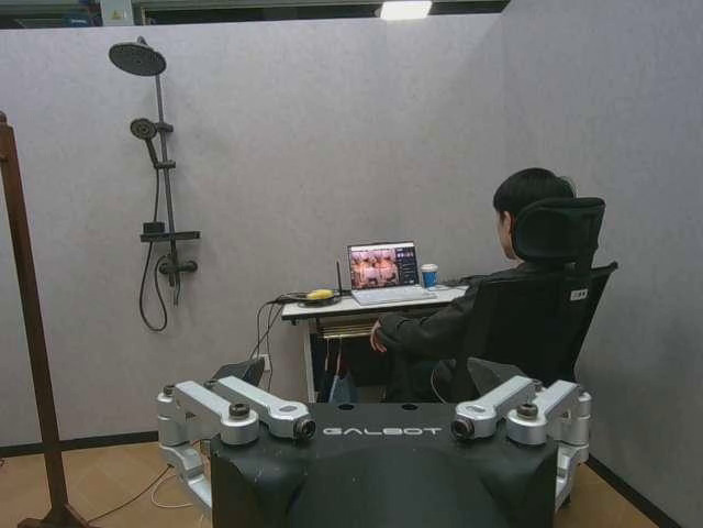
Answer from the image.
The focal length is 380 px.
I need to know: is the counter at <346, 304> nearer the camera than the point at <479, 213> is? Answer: Yes
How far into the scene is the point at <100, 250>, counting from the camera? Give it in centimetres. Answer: 182.3 centimetres
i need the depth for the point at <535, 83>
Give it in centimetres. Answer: 173.6 centimetres
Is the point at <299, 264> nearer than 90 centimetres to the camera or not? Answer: No
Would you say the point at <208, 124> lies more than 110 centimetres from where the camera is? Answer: Yes
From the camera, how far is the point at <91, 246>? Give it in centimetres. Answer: 181.8 centimetres
